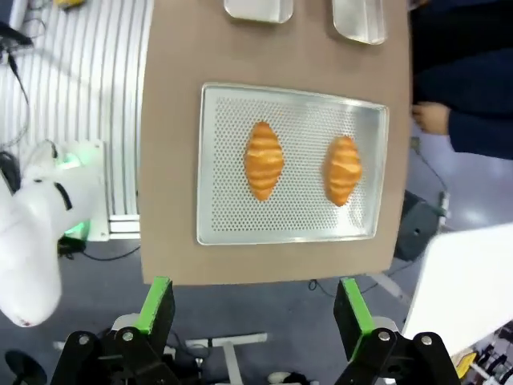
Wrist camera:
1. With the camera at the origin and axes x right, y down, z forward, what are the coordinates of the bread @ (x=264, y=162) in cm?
(1.4, -6.3, 51.3)
